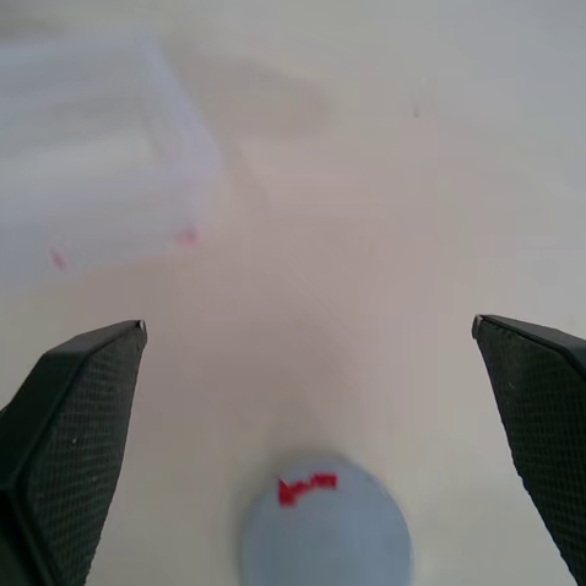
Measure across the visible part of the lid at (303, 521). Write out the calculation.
Actual size ≈ 4.8 cm
Opposite edges: (242, 521), (405, 521)
Apparent size = 405 - 242 = 163 px
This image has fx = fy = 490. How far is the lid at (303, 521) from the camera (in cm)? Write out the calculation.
Depth = focal length · actual size / apparent size = 490 · 4.8 / 163 = 14.4 cm
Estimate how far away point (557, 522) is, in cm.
7.4
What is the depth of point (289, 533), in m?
0.138
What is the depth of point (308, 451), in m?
0.152
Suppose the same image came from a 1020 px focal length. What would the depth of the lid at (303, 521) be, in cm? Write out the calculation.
Depth = focal length · actual size / apparent size = 1020 · 4.8 / 163 = 30.0 cm
